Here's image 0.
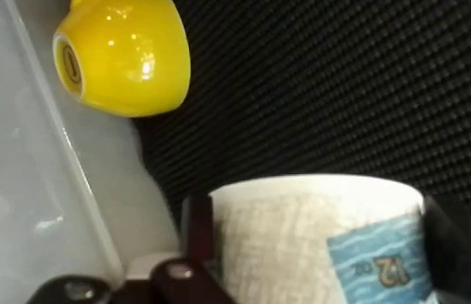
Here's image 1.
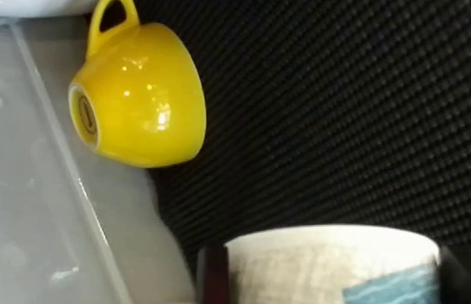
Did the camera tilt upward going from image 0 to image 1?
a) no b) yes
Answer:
b) yes
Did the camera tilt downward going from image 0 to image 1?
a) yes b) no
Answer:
b) no
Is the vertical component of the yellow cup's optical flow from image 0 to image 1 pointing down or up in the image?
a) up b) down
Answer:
b) down
